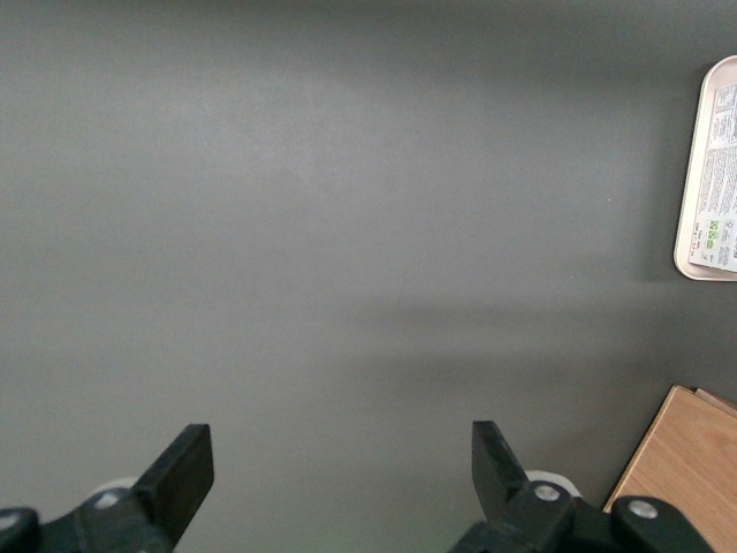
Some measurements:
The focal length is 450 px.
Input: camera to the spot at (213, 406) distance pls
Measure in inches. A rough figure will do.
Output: 24
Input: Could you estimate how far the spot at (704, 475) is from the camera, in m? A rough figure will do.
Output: 0.51
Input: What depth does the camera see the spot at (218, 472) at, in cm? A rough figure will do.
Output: 67
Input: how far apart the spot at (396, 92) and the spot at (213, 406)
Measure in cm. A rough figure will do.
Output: 47
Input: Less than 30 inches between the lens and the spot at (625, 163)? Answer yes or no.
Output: Yes.
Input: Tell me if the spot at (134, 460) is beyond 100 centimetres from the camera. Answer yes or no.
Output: No.
